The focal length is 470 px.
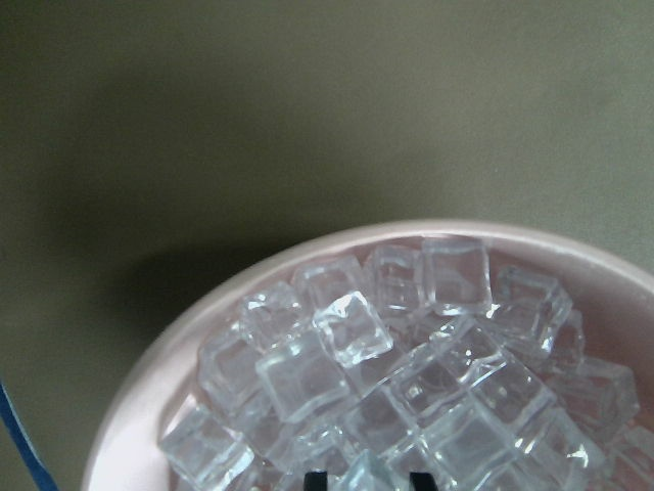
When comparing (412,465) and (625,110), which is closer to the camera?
(412,465)

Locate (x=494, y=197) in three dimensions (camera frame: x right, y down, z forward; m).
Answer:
(0.074, -0.020, 0.210)

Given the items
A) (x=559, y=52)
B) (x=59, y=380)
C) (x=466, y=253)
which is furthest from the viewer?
(x=59, y=380)

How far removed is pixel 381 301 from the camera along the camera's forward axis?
16.6cm

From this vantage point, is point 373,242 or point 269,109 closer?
point 373,242

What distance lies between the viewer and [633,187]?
0.206 m

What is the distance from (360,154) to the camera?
20.8 centimetres

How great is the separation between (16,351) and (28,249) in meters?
0.053

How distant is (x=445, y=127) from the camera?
0.672 feet

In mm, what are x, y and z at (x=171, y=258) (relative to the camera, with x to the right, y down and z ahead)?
(-73, 7, 220)

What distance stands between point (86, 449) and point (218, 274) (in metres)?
0.119

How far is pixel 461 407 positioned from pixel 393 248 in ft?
0.199

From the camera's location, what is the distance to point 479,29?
0.644ft

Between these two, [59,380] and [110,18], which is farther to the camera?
[59,380]

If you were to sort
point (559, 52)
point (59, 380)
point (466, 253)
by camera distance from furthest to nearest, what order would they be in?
point (59, 380), point (559, 52), point (466, 253)

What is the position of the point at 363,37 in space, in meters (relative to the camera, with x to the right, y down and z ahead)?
(0.015, -0.087, 0.199)

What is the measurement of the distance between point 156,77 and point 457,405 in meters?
0.180

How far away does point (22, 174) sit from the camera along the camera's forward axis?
8.48 inches

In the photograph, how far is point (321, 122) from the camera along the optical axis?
0.206m

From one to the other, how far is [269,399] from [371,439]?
3.9 centimetres

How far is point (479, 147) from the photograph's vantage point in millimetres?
206

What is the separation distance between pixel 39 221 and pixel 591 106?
0.252 meters

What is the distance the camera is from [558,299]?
0.536ft
